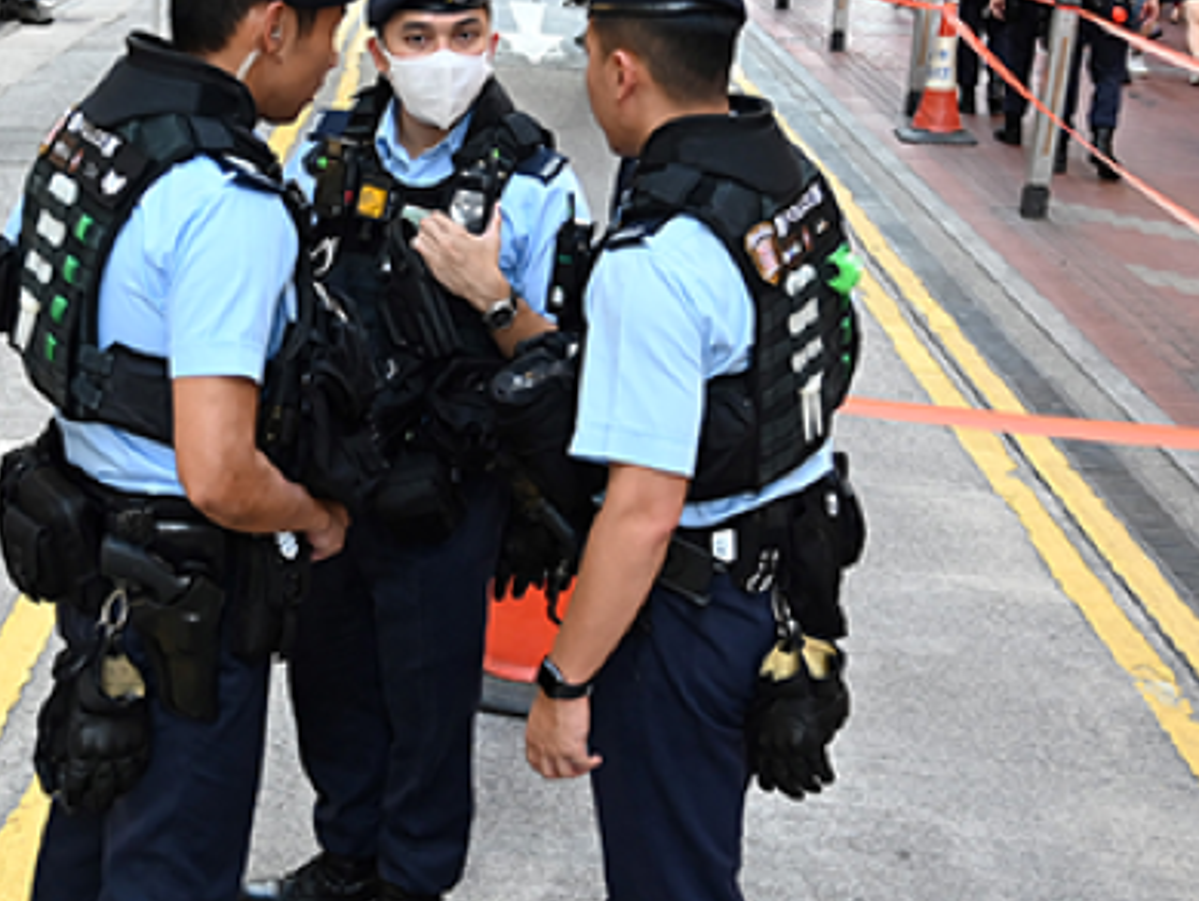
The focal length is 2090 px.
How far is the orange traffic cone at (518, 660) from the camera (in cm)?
533.6
